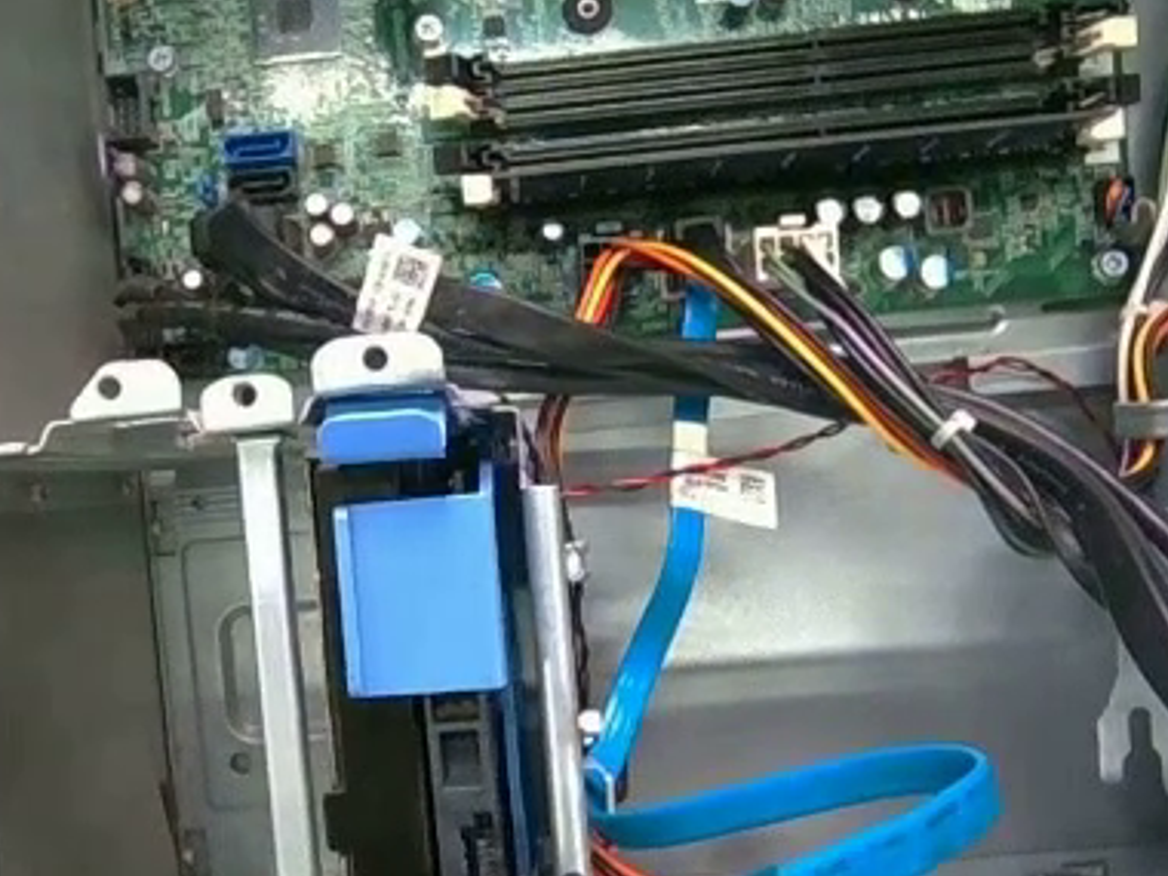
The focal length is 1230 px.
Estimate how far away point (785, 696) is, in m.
0.320
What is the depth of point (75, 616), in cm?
25.8
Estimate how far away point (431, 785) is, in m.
0.171
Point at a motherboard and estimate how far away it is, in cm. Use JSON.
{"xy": [502, 26], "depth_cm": 29.8}
